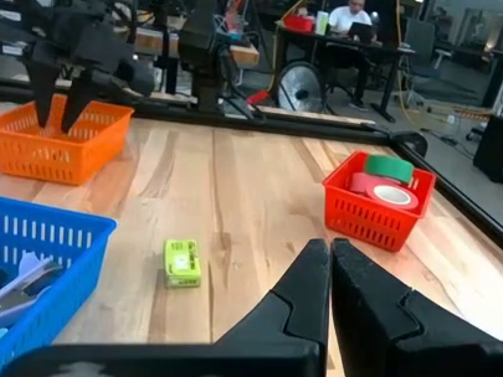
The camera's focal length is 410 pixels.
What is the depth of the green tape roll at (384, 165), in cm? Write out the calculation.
Actual size ≈ 5.9 cm
Edges: (367, 161), (411, 173)
Apparent size = √((411 - 367)² + (173 - 161)²) = 46 px
Distance from the camera = focal length × actual size / apparent size = 410 × 5.9 / 46 = 52.6 cm
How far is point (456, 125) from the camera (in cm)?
421.4
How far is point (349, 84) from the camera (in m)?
3.704
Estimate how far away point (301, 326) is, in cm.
6.3
